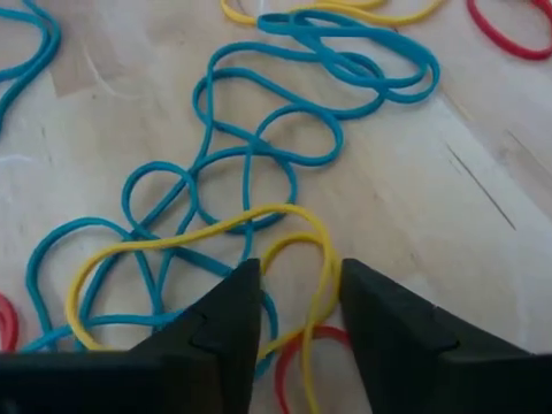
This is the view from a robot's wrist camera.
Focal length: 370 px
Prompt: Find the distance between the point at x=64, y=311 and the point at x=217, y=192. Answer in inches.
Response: 2.3 inches.

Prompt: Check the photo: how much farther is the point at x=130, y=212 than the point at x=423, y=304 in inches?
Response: 1.8 inches.

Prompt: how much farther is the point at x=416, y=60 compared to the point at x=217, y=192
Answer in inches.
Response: 0.9 inches.

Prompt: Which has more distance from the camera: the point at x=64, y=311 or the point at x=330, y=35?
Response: The point at x=330, y=35.

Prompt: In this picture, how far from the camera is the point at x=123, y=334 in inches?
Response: 4.1 inches.

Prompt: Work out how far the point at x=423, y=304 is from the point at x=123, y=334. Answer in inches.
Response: 3.2 inches.

